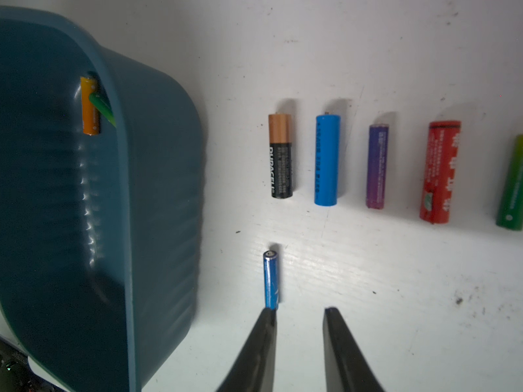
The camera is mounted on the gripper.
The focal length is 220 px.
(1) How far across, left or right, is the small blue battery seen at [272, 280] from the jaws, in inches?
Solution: Best guess: 0.7 in to the left.
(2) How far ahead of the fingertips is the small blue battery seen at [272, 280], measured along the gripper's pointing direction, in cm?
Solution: Around 5.4 cm to go.
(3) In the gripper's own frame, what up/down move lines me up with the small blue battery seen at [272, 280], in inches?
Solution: Move 1.3 in down.
